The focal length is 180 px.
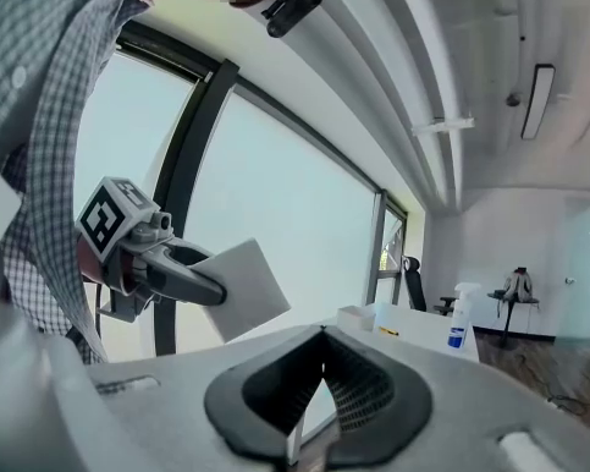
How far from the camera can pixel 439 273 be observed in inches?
104.09

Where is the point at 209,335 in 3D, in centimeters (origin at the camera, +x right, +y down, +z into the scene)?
(-41.3, 46.6, 79.7)

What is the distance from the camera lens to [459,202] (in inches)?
79.11

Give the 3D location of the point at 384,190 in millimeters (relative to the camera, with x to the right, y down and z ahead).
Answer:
(904, -472, 1710)

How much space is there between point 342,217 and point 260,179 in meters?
0.754

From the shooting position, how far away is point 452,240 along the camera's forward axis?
8.341 feet

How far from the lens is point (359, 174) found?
1.409 metres

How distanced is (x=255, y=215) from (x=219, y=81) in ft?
2.059

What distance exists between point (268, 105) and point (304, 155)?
1.234ft

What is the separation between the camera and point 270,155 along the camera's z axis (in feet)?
3.104

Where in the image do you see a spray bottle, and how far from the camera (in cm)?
[459,329], 43.8 cm

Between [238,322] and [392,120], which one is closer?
[238,322]

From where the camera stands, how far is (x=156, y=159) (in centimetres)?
57.7

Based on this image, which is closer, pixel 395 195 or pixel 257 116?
pixel 257 116

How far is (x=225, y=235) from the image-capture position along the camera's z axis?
0.835 m

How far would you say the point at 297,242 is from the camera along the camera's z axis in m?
1.127

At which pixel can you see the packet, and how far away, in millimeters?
(242,284), 202 millimeters

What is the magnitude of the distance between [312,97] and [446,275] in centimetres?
340.0

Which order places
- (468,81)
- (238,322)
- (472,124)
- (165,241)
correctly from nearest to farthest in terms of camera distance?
(238,322) < (165,241) < (472,124) < (468,81)
